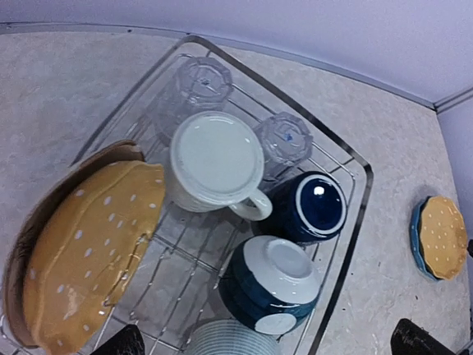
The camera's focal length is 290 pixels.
### A curtain drawn sideways across the camera's view hides the cream mug at <214, 166> sooner than the navy mug at <309, 213>. Was it drawn from the left or right?
left

### Swinging the camera left or right: which one points it more at the navy mug at <309, 213>?
right

### After a vertical cut through the gripper's center, which piece, left or right, should I keep to hold on to the cream mug at <214, 166>?
left

